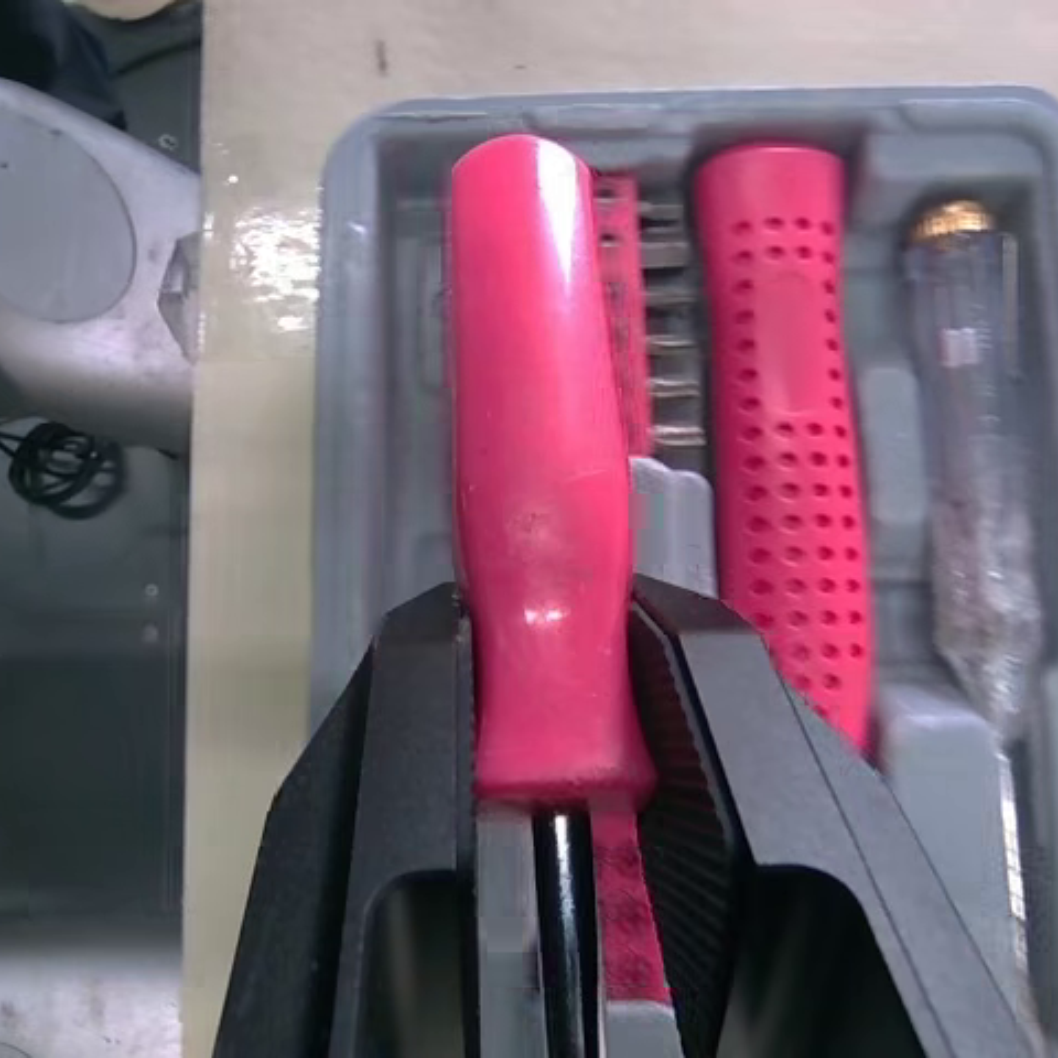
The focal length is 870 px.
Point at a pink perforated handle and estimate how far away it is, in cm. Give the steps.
Position in the image: (792, 538)
Opposite edges: (714, 451), (855, 442)
Span in pixels = sqrt((855 - 714)^2 + (451 - 442)^2) = 141 px
Actual span ≈ 2.1 cm
Distance = focal length * actual span / span in pixels = 870 * 2.1 / 141 = 13.0 cm
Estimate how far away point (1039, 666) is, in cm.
13.0
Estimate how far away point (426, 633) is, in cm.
8.1
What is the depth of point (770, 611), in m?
0.130
